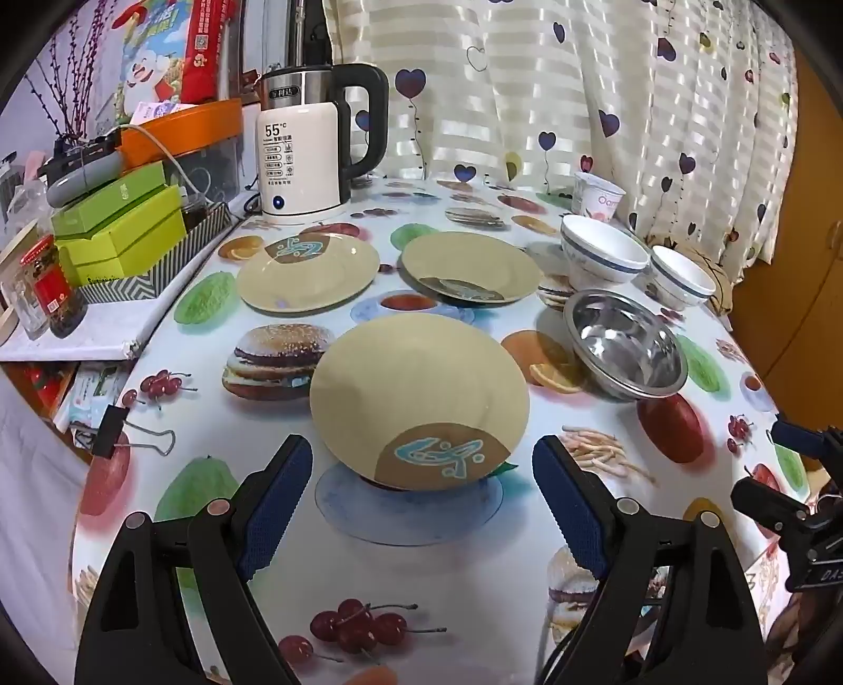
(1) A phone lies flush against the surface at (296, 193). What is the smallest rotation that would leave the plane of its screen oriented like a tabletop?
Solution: 88 deg
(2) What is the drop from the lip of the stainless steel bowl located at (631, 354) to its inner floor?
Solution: 3.4 cm
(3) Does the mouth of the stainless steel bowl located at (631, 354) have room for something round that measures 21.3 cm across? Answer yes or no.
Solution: no
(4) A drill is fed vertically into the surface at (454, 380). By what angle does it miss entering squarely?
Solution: 2 deg
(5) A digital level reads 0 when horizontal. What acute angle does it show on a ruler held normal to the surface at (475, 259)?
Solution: 85 deg
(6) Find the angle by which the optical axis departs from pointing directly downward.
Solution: 46 deg
